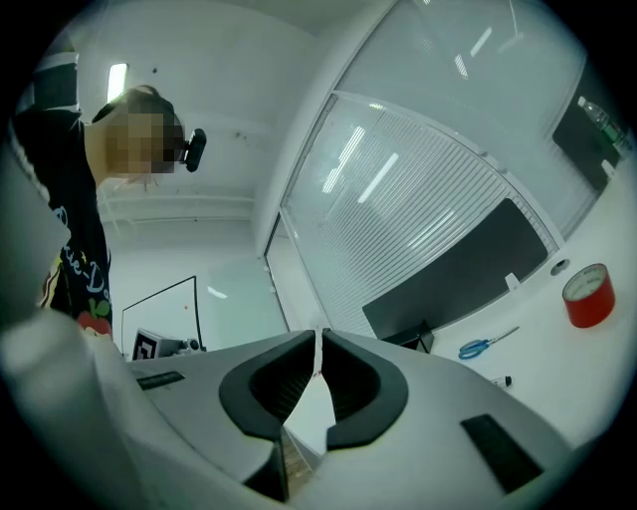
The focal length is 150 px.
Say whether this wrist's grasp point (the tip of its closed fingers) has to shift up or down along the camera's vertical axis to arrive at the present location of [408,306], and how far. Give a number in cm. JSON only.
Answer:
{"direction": "down", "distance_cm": 16.9}

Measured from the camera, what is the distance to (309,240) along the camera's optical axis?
4.015 ft

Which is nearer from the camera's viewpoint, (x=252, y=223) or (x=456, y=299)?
(x=456, y=299)

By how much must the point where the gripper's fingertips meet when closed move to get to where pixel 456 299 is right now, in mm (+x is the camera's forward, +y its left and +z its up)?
(315, -504, -110)

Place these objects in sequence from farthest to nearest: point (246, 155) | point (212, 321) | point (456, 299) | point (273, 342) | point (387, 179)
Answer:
1. point (246, 155)
2. point (212, 321)
3. point (387, 179)
4. point (456, 299)
5. point (273, 342)

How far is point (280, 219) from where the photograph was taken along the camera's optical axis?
1.742m

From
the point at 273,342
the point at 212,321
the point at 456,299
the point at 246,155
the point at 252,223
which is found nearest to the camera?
the point at 273,342

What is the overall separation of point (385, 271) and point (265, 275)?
1726 mm

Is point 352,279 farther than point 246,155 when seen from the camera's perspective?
No

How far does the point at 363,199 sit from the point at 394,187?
0.610 feet

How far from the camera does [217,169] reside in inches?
75.37

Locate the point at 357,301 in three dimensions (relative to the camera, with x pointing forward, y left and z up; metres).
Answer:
(0.851, -0.226, -0.277)

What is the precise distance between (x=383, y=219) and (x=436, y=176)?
305 mm

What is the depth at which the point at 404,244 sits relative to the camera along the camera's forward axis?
2.036 ft

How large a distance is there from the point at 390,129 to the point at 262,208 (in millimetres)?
1903

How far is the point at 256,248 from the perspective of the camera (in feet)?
7.379

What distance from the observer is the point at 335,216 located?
0.964 meters

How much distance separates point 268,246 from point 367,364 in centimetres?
217.7

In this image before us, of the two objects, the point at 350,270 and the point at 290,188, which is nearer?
the point at 350,270

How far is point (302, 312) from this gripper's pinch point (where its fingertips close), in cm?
192.7

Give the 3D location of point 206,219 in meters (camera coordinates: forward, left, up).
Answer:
(2.299, 2.034, 0.628)

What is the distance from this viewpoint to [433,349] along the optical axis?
0.365 meters

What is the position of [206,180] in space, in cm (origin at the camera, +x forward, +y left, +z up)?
(194.9, 182.7, 119.3)

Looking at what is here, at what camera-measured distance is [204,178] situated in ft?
6.256

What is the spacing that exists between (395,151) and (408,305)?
713mm

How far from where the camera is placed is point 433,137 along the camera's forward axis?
0.443 meters

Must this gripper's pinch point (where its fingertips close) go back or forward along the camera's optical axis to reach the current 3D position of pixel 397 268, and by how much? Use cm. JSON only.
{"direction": "forward", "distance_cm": 54.7}
